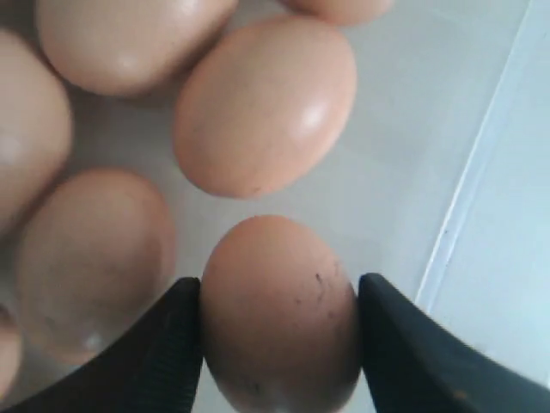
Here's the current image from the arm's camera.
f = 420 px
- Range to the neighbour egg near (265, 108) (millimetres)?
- roughly 112 millimetres
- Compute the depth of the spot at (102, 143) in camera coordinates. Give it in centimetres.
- roughly 16 centimetres
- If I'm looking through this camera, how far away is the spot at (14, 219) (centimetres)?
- roughly 12 centimetres
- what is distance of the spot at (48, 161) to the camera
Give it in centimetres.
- roughly 12 centimetres
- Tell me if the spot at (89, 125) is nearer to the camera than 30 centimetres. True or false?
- true
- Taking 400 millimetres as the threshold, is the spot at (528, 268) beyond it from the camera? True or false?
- false
